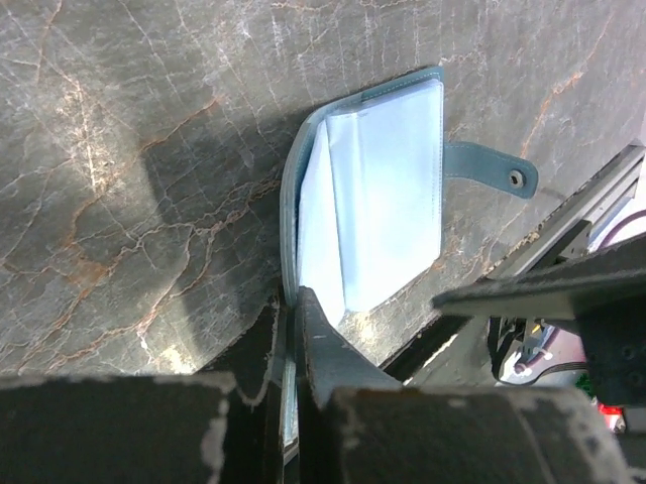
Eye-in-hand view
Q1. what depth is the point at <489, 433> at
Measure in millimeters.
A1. 32 mm

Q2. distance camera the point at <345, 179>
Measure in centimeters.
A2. 18.3 cm

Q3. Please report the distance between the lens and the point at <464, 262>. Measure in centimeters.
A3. 30.7 cm

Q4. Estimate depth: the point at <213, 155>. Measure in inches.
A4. 5.7 in

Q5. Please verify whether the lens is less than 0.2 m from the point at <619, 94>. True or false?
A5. false

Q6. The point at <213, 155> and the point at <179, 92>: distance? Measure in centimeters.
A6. 2.3 cm

